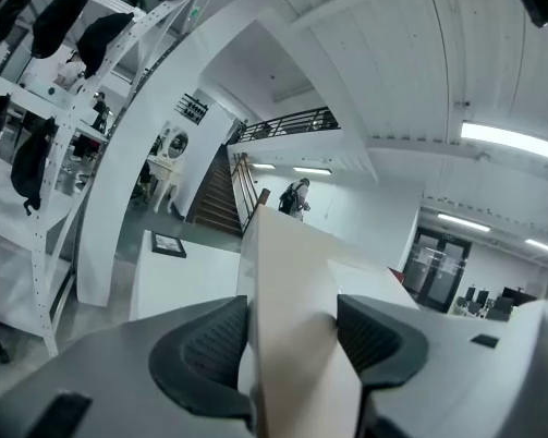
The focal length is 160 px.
point (x=285, y=71) distance from lens: 4.4 m
3D distance between the beige sheet near (x=284, y=340) and point (x=379, y=142): 3.0 m
point (x=300, y=317) depth from viewpoint: 0.1 m
closest to lens, the beige sheet near (x=284, y=340) or point (x=379, y=142): the beige sheet near (x=284, y=340)
camera-to-point (x=386, y=153) distance: 2.4 m
camera-to-point (x=280, y=318) distance: 0.1 m
point (x=172, y=247) camera range: 0.5 m
